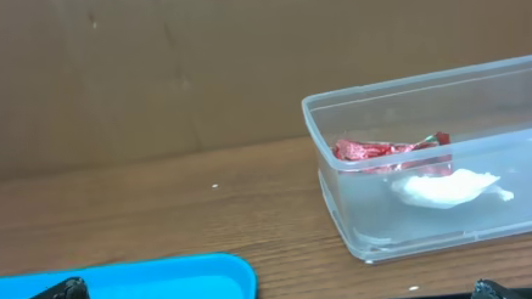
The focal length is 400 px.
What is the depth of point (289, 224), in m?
0.43
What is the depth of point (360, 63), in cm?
57.9
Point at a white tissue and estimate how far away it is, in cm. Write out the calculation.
Position in the image: (434, 192)
Opposite edges: (398, 196), (495, 183)
Apparent size = sqrt((495 - 398)^2 + (196 - 183)^2) = 98 px
True size ≈ 8.5 cm
Depth = focal length * true size / apparent size = 400 * 8.5 / 98 = 34.7 cm
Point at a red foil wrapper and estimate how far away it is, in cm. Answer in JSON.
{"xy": [350, 151], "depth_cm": 39.2}
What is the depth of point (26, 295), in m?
0.39
